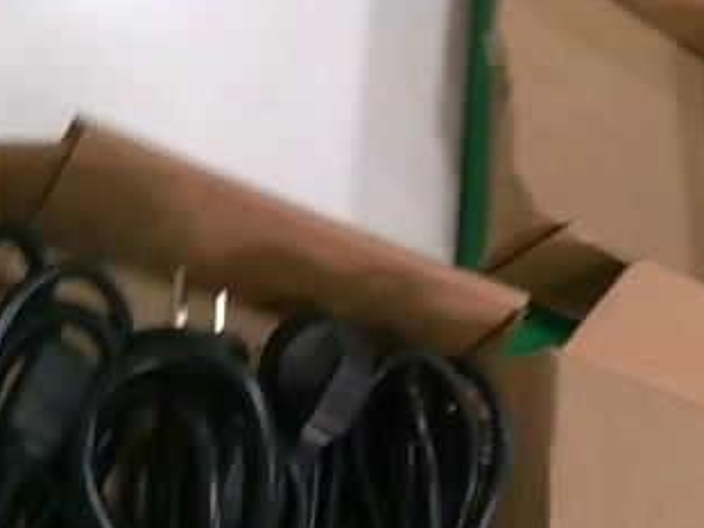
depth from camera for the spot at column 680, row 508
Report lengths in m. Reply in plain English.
The camera is separated from the spot at column 680, row 508 by 0.337 metres.

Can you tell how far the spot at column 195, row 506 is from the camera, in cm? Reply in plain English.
The spot at column 195, row 506 sits 25.5 centimetres from the camera.

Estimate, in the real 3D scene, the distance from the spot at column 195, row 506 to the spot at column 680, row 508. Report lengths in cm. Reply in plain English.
Measured in 3D, the distance from the spot at column 195, row 506 to the spot at column 680, row 508 is 19.3 centimetres.

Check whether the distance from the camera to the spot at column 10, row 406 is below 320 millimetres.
Yes.

